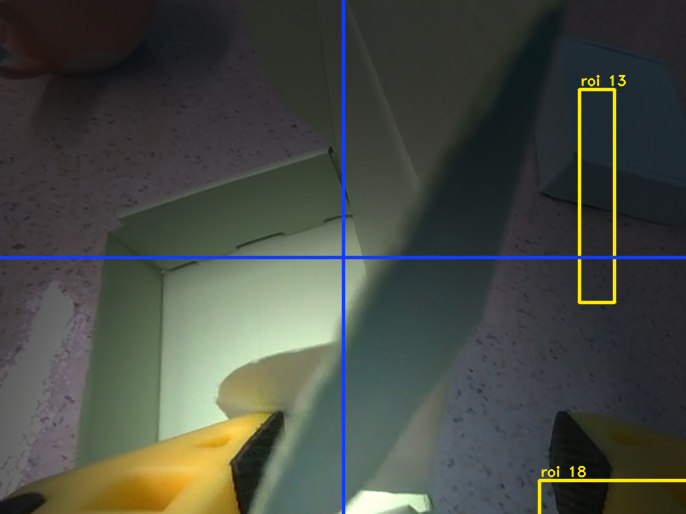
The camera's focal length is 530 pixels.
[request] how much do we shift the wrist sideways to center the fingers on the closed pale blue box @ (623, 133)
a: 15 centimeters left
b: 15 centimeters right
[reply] b
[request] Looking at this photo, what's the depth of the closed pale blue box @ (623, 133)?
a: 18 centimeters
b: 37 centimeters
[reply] b
